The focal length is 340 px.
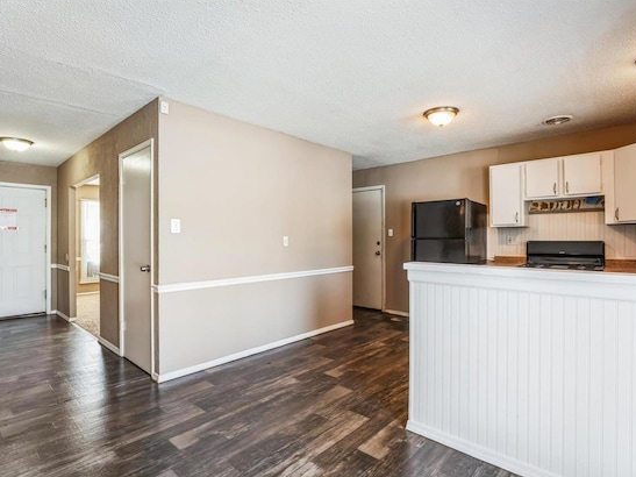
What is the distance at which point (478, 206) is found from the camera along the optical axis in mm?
4076

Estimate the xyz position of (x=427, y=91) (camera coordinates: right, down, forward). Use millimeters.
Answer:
(899, -1202, 2769)

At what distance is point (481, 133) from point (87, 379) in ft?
15.2

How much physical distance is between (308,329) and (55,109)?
342 cm

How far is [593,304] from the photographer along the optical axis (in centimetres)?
154

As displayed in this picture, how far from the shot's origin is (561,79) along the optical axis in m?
2.51

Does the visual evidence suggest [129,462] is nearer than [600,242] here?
Yes

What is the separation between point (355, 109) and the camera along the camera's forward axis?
3212 mm

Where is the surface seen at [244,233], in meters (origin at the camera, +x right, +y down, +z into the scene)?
(-0.75, -0.05, 3.58)

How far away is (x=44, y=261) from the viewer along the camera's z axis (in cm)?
575

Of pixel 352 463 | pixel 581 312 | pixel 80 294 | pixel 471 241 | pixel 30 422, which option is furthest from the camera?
pixel 80 294

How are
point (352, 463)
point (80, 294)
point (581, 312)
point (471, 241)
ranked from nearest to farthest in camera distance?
point (581, 312), point (352, 463), point (471, 241), point (80, 294)

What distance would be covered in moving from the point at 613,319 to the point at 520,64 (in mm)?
1770

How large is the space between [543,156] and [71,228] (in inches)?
264

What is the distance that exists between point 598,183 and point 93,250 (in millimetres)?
8788

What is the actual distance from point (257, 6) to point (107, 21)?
852 millimetres

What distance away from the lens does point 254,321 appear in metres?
3.66

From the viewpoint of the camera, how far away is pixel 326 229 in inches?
178

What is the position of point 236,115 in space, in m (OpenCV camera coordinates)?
(-0.78, -1.19, 3.38)

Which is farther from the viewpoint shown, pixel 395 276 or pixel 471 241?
pixel 395 276

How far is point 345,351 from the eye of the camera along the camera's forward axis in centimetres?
369

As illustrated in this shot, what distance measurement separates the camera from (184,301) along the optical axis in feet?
10.2

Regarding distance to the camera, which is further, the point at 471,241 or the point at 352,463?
the point at 471,241
